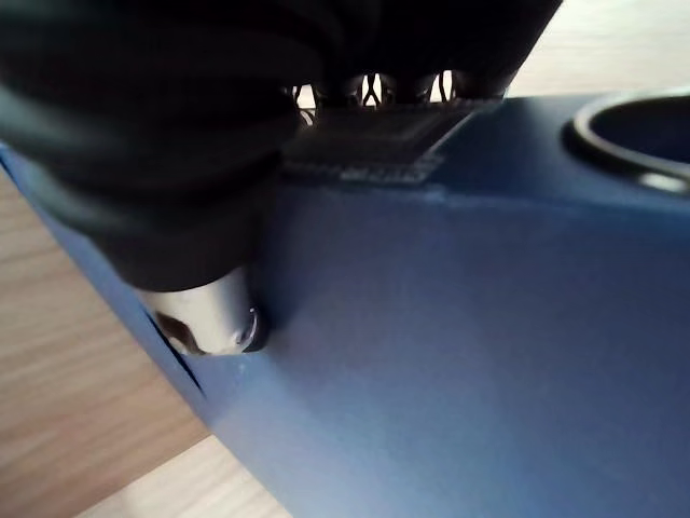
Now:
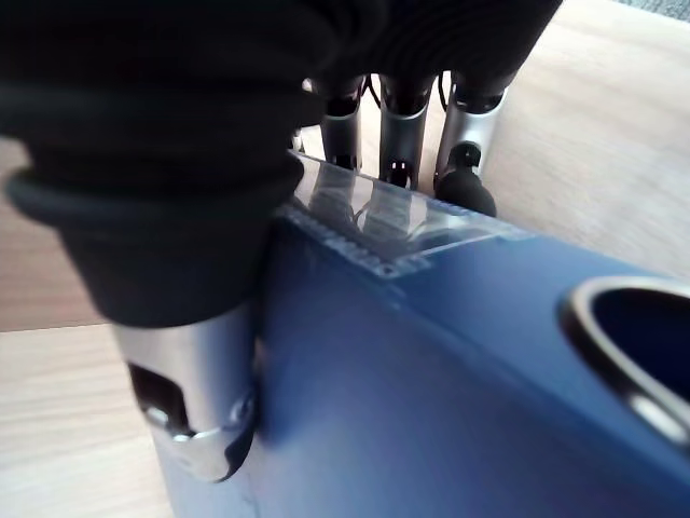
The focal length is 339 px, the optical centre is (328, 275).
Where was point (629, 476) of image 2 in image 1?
on the gripper
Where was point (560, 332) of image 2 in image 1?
on the gripper
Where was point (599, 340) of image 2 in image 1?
on the gripper
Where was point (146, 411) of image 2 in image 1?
on the gripper
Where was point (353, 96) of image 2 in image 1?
on the gripper
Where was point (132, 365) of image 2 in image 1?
on the gripper
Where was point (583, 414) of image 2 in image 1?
on the gripper
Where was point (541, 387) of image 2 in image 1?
on the gripper
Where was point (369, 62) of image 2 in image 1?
on the gripper
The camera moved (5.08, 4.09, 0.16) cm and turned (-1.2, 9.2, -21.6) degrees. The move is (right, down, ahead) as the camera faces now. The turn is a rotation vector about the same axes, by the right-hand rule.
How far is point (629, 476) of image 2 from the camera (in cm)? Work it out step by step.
Match in image 1: it moves with the camera, so can't triangulate
Depth by eye ≈ 3.5 cm
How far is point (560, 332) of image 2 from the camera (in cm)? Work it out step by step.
Match in image 1: it moves with the camera, so can't triangulate
Depth by eye ≈ 4.8 cm
